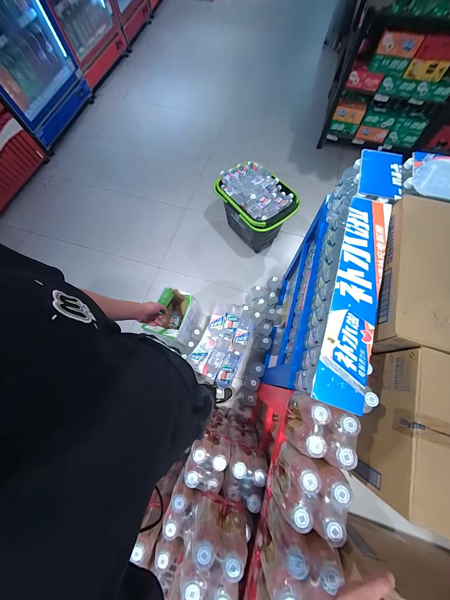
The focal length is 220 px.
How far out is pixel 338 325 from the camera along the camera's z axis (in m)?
0.528

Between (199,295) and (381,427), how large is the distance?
4.107 ft

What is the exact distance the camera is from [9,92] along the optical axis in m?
1.640

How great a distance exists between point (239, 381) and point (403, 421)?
102.4cm

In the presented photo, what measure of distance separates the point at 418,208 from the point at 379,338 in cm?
37.0

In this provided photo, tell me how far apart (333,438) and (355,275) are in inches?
15.80

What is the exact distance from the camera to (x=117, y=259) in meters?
1.713

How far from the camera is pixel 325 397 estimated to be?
48.2 centimetres

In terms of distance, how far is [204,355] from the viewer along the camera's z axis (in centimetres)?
119.3

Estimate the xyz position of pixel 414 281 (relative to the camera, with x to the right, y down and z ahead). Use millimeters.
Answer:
(456, -45, 522)

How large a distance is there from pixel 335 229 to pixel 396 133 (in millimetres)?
1728

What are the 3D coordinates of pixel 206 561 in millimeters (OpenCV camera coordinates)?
(-38, 543, 452)

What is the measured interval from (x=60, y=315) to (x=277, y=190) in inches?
55.53

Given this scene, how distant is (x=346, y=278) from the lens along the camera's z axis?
570mm

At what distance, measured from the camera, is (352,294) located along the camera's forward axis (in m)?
0.555

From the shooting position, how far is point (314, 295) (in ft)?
2.455

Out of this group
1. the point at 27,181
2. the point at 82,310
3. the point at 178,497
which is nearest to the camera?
the point at 82,310

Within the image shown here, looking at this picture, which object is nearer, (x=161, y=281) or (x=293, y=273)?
(x=293, y=273)

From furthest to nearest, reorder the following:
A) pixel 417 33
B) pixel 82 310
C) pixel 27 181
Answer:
1. pixel 27 181
2. pixel 417 33
3. pixel 82 310

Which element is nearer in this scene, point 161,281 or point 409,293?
point 409,293

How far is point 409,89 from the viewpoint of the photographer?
144.8 centimetres

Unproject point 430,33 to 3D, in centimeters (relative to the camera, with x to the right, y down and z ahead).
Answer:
(116.3, -151.3, 123.2)

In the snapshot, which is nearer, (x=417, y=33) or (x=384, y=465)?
(x=384, y=465)
